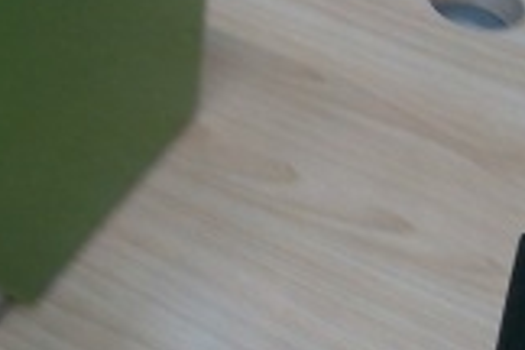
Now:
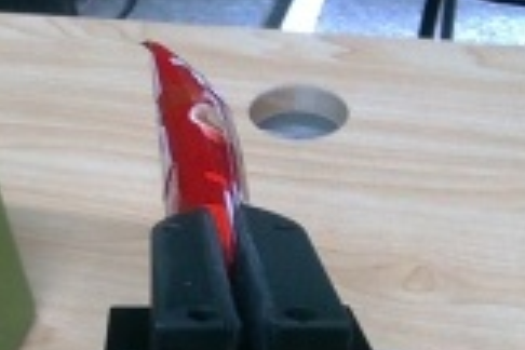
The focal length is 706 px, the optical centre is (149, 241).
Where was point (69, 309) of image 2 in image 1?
[225, 117]
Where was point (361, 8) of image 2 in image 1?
out of view
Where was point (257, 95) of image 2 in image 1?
out of view
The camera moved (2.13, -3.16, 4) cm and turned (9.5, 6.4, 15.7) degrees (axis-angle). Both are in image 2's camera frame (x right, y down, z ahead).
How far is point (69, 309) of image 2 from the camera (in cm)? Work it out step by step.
Same point in image 1: (225, 117)
Lens distortion: small
With the camera's turn undone = (225, 117) rotated by (-9.5, -6.4, -15.7) degrees = (126, 229)
Parallax in y = 229 - 309 = -80 px
Pixels from centre = 229 - 241 = -12 px
Depth = (focal length · move down - pixels from centre · move ahead) / parallax = (706 · (-3.16) - (-12) · 4) / (-80) = (-2230.96 - (-48)) / (-80) = -2182.96 / (-80) = 27.3 cm
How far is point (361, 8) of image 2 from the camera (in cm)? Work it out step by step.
Same point in image 1: out of view, so can't triangulate
Depth ≈ 164.6 cm
